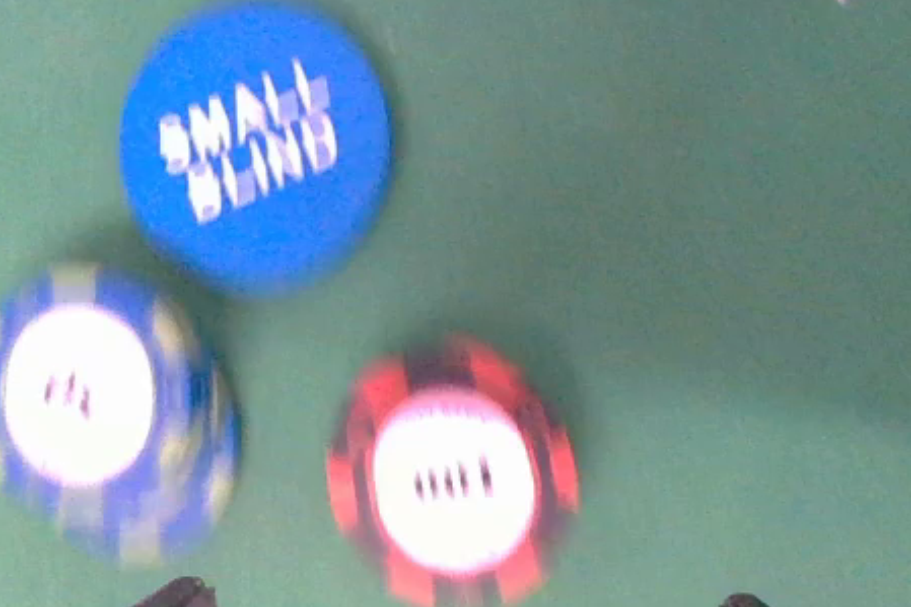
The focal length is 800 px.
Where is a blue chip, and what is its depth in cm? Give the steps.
Pixel: (254, 139)
Edge pixels: (120, 146), (390, 146)
Span in pixels = 390 - 120 = 270 px
Real span ≈ 4.7 cm
Distance from the camera = focal length * real span / span in pixels = 800 * 4.7 / 270 = 13.9 cm
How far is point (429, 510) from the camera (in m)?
0.129
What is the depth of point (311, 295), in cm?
14.0
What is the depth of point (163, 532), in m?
0.141
